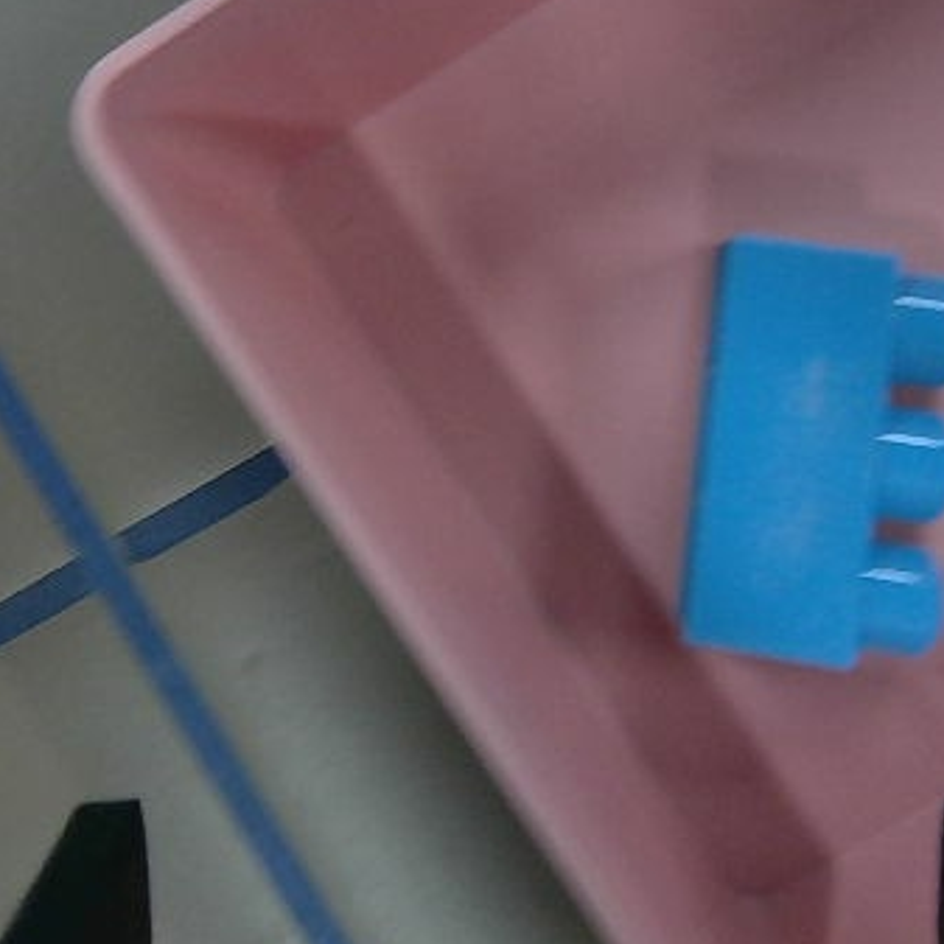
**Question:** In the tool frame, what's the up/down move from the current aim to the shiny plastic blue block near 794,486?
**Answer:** Up: 1.1 centimeters

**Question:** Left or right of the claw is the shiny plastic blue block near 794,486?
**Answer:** Right

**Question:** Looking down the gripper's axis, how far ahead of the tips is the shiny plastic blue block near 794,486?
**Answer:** 13.7 centimeters

